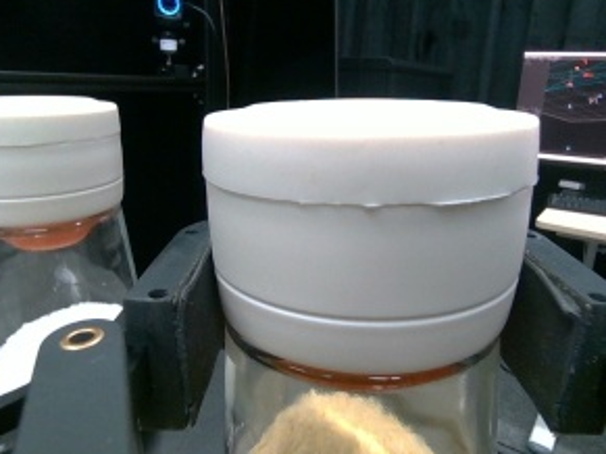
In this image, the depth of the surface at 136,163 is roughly 1.152 m.
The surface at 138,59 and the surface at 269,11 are 0.360 m apart.
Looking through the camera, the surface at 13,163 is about 0.130 m away.
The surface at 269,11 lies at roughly 1.184 m from the camera.
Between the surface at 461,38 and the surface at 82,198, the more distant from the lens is the surface at 461,38.
